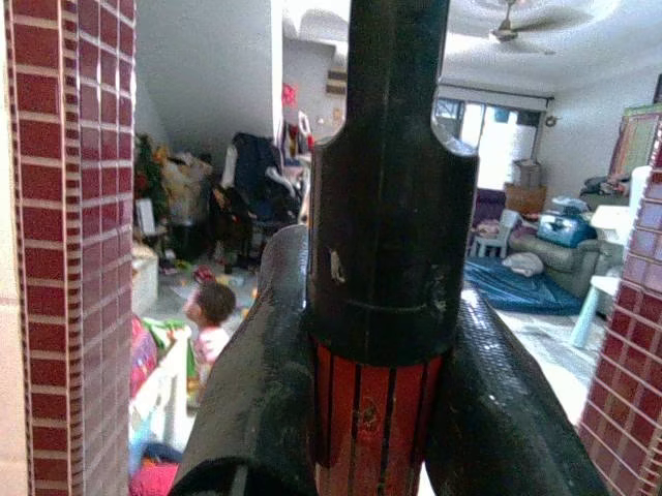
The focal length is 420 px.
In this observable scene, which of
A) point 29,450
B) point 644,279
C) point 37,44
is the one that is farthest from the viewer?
point 644,279

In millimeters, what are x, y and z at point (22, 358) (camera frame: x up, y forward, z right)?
(-140, 528, -390)

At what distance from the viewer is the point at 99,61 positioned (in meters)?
0.51

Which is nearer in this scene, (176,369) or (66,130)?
(66,130)

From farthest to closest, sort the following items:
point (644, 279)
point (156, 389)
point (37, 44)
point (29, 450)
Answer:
point (156, 389) > point (644, 279) > point (29, 450) > point (37, 44)

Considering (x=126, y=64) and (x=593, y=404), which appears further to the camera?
(x=593, y=404)

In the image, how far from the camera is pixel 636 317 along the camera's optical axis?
0.72 meters

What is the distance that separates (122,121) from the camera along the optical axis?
0.59 meters

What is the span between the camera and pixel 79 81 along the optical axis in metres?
0.47

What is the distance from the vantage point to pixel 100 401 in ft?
2.02

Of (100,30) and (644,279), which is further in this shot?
(644,279)

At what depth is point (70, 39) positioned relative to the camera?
451 millimetres

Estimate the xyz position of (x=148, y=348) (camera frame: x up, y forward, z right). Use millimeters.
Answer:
(-242, 998, -438)

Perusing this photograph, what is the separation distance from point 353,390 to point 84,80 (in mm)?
553

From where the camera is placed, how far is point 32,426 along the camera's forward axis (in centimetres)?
55.2

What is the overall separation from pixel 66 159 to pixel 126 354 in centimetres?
36.7

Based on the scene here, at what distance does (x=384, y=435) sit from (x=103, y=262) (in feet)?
1.99

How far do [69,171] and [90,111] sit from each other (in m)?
0.08

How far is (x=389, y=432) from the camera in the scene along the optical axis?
6.6cm

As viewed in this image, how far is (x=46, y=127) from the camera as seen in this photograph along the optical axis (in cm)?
45.9

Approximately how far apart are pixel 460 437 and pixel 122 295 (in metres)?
0.70

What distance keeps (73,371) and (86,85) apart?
1.160ft

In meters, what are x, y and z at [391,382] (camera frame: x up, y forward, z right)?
(-0.020, 0.061, 0.008)
